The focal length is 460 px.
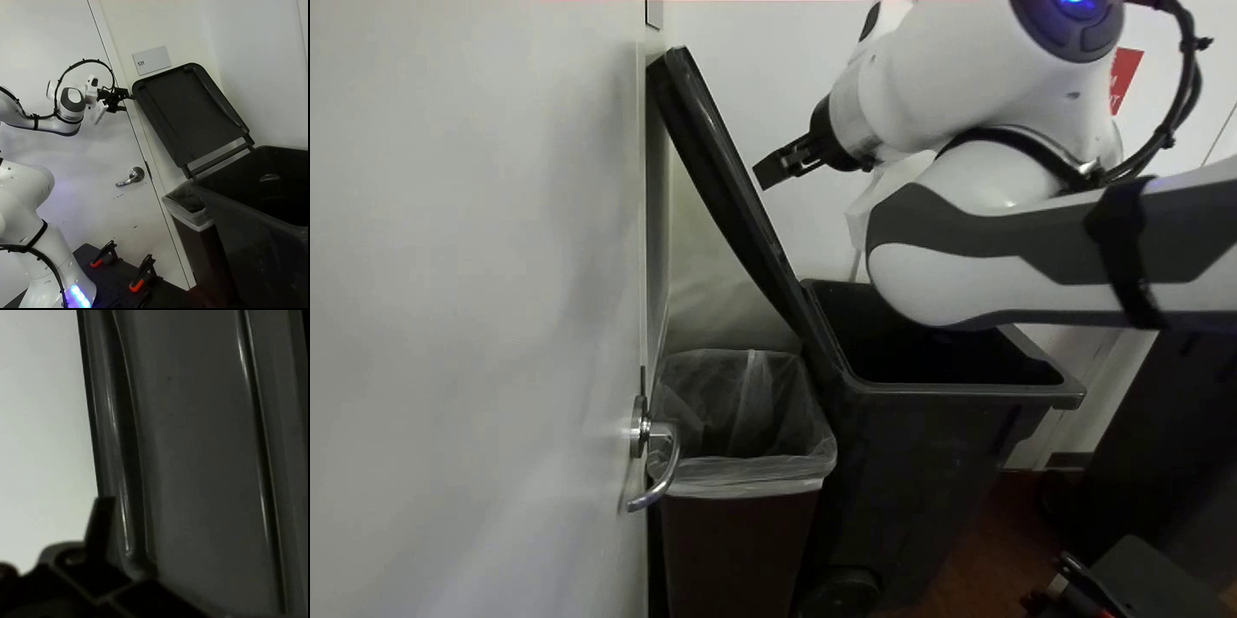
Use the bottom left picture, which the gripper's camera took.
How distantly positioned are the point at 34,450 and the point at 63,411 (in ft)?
0.264

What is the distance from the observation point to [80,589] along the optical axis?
0.341ft

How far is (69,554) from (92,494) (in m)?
0.690

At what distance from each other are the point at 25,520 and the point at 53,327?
0.320 m

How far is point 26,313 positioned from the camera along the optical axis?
738mm

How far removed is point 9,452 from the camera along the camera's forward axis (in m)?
0.742

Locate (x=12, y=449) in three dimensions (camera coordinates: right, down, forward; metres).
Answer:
(-0.229, -0.023, 0.743)

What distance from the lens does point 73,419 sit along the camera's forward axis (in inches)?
30.62

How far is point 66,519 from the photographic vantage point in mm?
784

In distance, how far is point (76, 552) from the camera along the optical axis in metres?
0.117

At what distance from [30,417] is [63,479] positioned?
0.118m

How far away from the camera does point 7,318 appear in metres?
0.728

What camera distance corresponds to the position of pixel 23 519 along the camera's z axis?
0.757m

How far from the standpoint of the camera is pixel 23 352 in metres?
0.740

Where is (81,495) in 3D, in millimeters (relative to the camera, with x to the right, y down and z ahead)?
(-124, 55, 792)

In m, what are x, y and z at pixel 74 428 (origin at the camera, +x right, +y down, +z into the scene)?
(-0.135, -0.060, 0.780)
